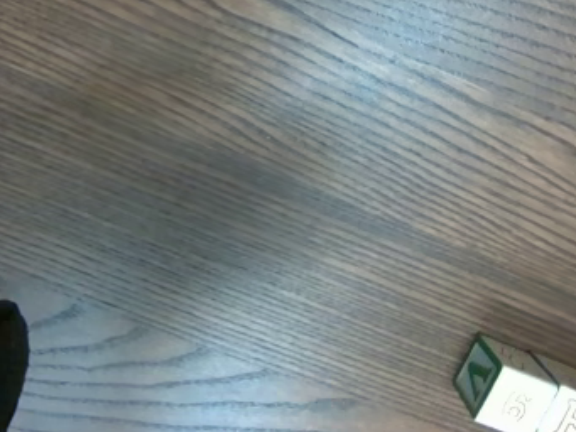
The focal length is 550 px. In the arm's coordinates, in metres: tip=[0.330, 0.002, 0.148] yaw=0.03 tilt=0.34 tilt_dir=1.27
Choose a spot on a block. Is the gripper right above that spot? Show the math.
Block: pixel (504, 383)
Going straight down, the gripper lands at: (265, 167)
Gap right in the picture ≈ 0.105 m
Gap up in the picture ≈ -0.095 m
Picture right, in the arm's axes = (cos(yaw), sin(yaw)) = (cos(0.03), sin(0.03)) = (1.000, 0.030)
Picture up, in the arm's axes = (-sin(yaw), cos(yaw)) = (-0.030, 1.000)
Move = gap right · picture right + gap up · picture up = 0.105 · (1.000, 0.030) + (-0.095) · (-0.030, 1.000) = (0.108, -0.092) m
Goal = tip + move = (0.330, 0.002) + (0.108, -0.092) = (0.438, -0.090) m
Length of the move = √(0.108² + (-0.092)²) = 0.142 m
Lined up (within 0.02 m)? 0.142 ≥ 0.02, so no
